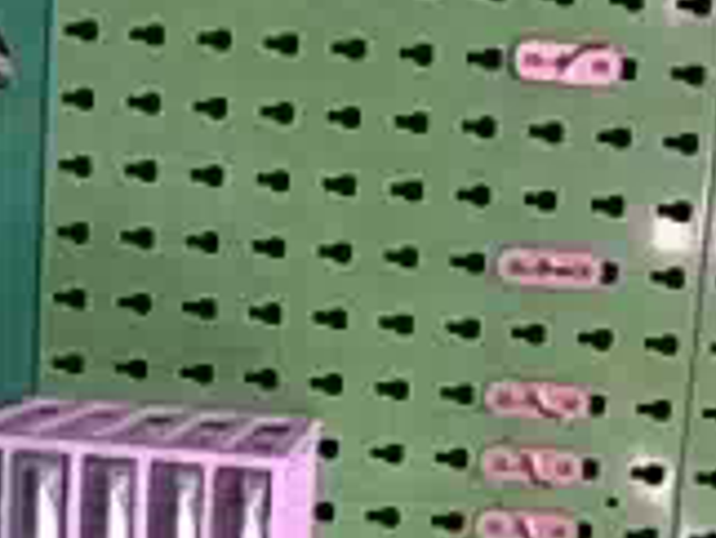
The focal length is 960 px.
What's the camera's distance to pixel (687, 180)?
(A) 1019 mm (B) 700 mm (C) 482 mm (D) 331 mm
(B)
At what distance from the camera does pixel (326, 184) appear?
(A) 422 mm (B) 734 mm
(B)
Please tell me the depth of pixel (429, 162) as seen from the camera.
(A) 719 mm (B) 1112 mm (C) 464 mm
(A)
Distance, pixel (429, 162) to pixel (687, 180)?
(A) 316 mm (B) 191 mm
(B)
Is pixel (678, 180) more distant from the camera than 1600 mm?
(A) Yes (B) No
(B)
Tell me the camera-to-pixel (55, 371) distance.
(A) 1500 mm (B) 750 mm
(B)
